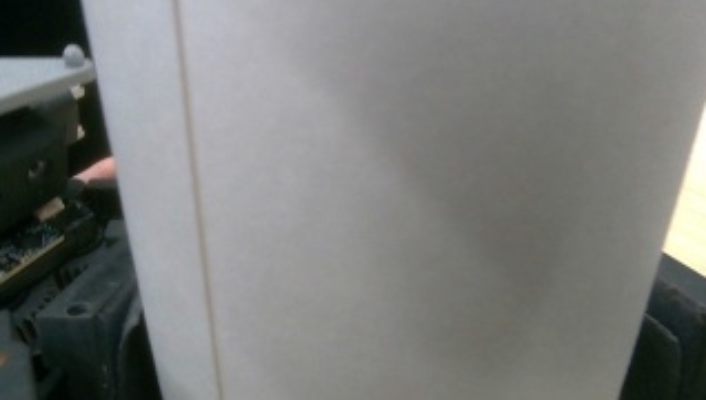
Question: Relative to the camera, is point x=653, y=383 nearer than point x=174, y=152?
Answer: no

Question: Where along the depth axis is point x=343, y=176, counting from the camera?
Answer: 0.044 meters

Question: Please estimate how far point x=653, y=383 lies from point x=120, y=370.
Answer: 0.079 meters

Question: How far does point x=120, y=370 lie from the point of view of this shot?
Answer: 0.065 meters

